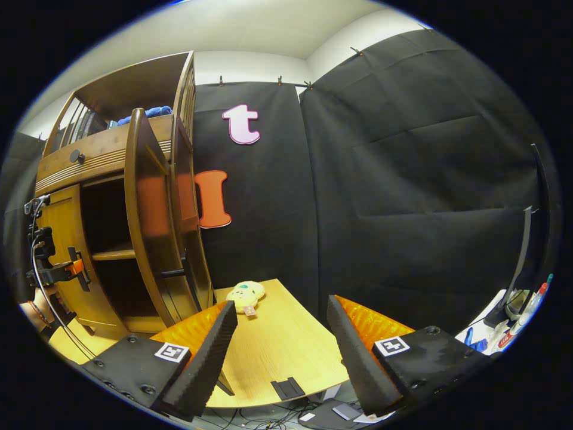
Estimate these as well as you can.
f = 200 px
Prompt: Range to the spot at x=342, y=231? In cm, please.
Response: 94.7 cm

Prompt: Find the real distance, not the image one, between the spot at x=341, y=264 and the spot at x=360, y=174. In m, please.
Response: 0.529 m

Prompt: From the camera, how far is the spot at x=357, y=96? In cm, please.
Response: 73.5 cm

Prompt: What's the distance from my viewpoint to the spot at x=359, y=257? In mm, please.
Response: 859 mm

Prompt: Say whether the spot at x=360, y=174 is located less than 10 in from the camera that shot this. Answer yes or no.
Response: No

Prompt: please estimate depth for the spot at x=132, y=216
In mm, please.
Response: 131 mm

